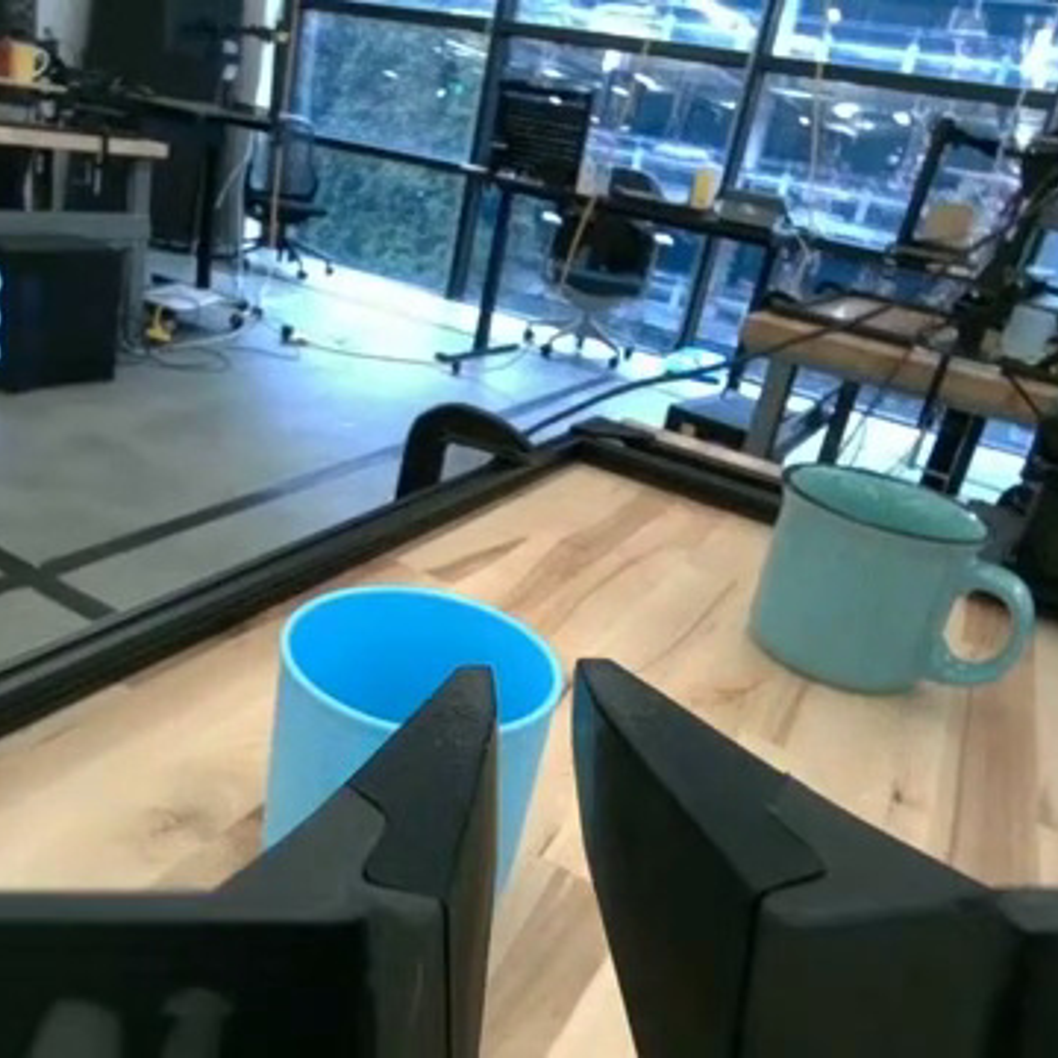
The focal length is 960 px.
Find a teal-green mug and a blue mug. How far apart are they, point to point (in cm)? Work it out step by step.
Teal-green mug: at (874, 562), depth ≈ 48.7 cm
Blue mug: at (377, 642), depth ≈ 32.7 cm
Gap across the image ≈ 24.5 cm
Depth gap = 48.7 - 32.7 = 16.0 cm
Distance = √(gap across the image² + depth gap²) = √(24.5² + 16.0²) = 29.3 cm
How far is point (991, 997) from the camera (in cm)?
3.7
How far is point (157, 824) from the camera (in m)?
0.333
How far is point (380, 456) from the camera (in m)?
3.303
